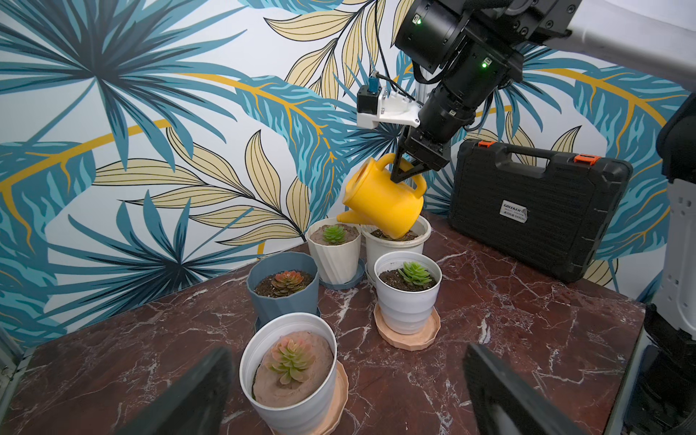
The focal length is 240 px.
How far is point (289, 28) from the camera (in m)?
0.622
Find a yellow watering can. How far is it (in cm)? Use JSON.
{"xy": [385, 204], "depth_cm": 41.5}
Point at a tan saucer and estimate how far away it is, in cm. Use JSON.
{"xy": [414, 342], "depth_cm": 47.0}
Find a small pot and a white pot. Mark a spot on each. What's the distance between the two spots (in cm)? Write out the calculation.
Small pot: pixel (301, 302), depth ≈ 43.6 cm
White pot: pixel (407, 307), depth ≈ 44.0 cm
Difference across the image ≈ 19.1 cm
Depth difference = 44.0 - 43.6 = 0.4 cm
Straight-line distance = √(difference across the image² + depth difference²) = √(19.1² + 0.4²) = 19.1 cm
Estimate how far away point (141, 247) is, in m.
0.571
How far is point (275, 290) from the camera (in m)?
0.467
